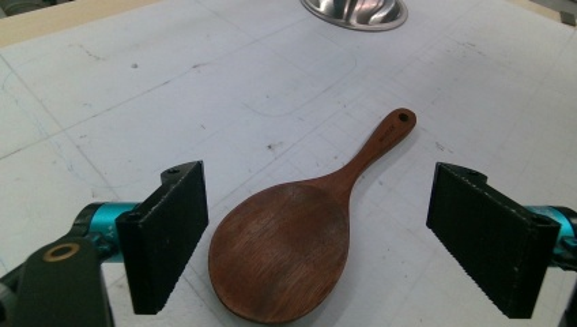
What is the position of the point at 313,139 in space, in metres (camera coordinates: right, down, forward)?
(0.021, -0.019, 0.243)

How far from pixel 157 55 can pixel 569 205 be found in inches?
14.95

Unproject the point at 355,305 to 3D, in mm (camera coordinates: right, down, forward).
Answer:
(39, 83, 170)

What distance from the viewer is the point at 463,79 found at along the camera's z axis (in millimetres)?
319

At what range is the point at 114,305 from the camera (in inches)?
6.19

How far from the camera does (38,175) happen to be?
19.7cm

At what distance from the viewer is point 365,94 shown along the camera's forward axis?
0.935ft

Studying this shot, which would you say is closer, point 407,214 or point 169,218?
point 169,218

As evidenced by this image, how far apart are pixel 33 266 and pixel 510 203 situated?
0.104 meters

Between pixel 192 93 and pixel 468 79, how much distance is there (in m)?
0.289

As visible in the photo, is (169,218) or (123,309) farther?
(123,309)

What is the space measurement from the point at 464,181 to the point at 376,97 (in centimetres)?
21.5

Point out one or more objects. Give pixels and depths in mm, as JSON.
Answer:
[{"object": "wooden paddle", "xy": [286, 245], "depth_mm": 176}]

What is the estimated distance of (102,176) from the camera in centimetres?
20.2

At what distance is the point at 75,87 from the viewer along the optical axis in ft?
0.816

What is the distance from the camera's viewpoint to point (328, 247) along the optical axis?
0.176 metres

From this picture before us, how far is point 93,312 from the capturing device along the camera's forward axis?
0.045 metres

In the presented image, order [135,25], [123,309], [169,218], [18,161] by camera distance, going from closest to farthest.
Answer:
[169,218], [123,309], [18,161], [135,25]
